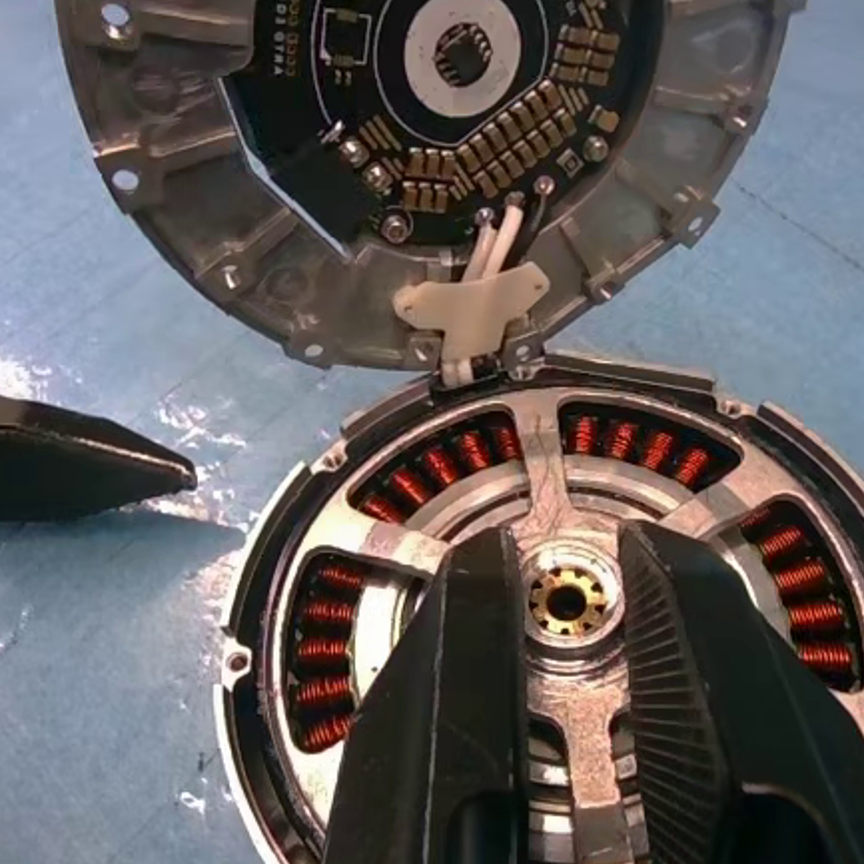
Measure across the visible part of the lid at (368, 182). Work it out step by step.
Real size ≈ 8.5 cm
Opposite edges: (106, 182), (721, 182)
Size in pixels = 721 - 106 = 615 px
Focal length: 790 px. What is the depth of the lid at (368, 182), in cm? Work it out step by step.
Depth = focal length * real size / size in pixels = 790 * 8.5 / 615 = 10.9 cm
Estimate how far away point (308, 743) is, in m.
0.11
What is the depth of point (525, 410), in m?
0.12
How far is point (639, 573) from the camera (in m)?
0.09
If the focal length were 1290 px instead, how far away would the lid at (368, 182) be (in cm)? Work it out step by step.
Depth = focal length * real size / size in pixels = 1290 * 8.5 / 615 = 17.8 cm
